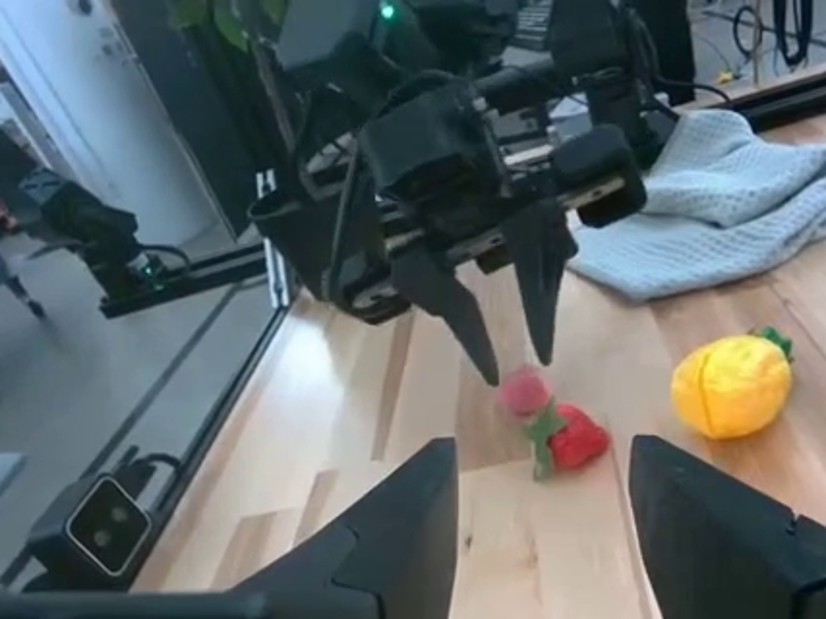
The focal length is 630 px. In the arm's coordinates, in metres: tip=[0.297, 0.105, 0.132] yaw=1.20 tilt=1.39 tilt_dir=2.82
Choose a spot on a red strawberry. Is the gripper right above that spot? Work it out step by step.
Red strawberry: pixel (571, 436)
Going straight down, the gripper lands: below the image
Gap right in the image ≈ -0.002 m
Gap up in the image ≈ 0.169 m
Image right, in the arm's axes = (cos(yaw), sin(yaw)) = (cos(1.20), sin(1.20)) = (0.362, 0.932)
Image up, in the arm's axes = (-sin(yaw), cos(yaw)) = (-0.932, 0.362)
Move = gap right * image right + gap up * image up = -0.002 * (0.362, 0.932) + 0.169 * (-0.932, 0.362) = (-0.158, 0.059) m
New position = tip + move = (0.297, 0.105) + (-0.158, 0.059) = (0.139, 0.164) m
Length of the move = sqrt((-0.158)^2 + 0.059^2) = 0.169 m
Lined up (within 0.02 m)? 0.169 >= 0.02, so no
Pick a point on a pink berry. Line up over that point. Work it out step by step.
Pink berry: pixel (525, 393)
Going straight down, the gripper lands: below the image
Gap right in the image ≈ -0.023 m
Gap up in the image ≈ 0.208 m
Image right, in the arm's axes = (cos(yaw), sin(yaw)) = (cos(1.20), sin(1.20)) = (0.362, 0.932)
Image up, in the arm's axes = (-sin(yaw), cos(yaw)) = (-0.932, 0.362)
Move = gap right * image right + gap up * image up = -0.023 * (0.362, 0.932) + 0.208 * (-0.932, 0.362) = (-0.202, 0.054) m
New position = tip + move = (0.297, 0.105) + (-0.202, 0.054) = (0.095, 0.159) m
Length of the move = sqrt((-0.202)^2 + 0.054^2) = 0.209 m
Already lined up (within 0.02 m)? 0.209 >= 0.02, so no
